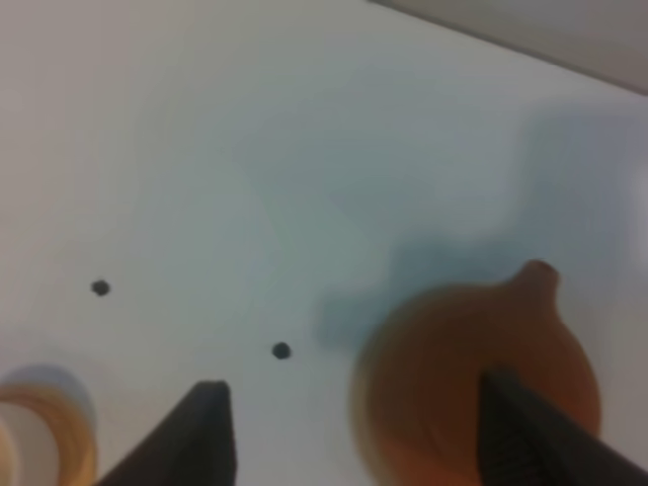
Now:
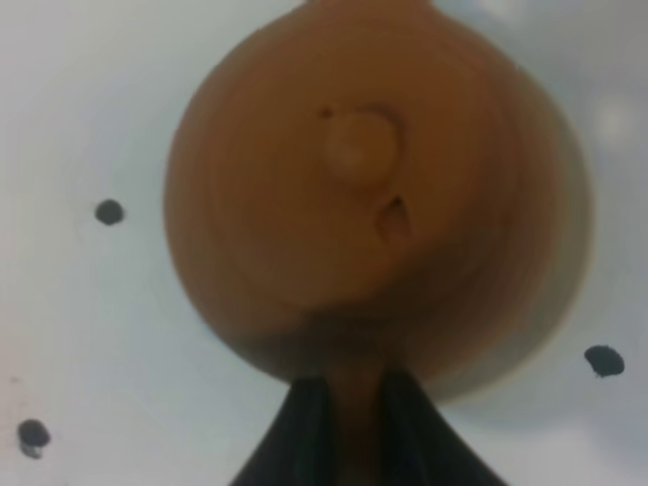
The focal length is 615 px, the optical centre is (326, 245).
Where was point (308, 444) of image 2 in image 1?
on the gripper
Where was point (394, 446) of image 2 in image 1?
on the gripper
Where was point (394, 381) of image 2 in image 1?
on the gripper
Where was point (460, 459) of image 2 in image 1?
on the gripper
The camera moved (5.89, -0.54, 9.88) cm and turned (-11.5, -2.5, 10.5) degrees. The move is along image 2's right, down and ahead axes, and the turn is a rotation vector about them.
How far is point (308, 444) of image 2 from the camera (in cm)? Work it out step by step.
Same point in image 1: it moves with the camera, so can't triangulate
Depth: about 9.0 cm
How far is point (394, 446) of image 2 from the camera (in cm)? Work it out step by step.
Same point in image 1: it moves with the camera, so can't triangulate
Depth: about 9.8 cm
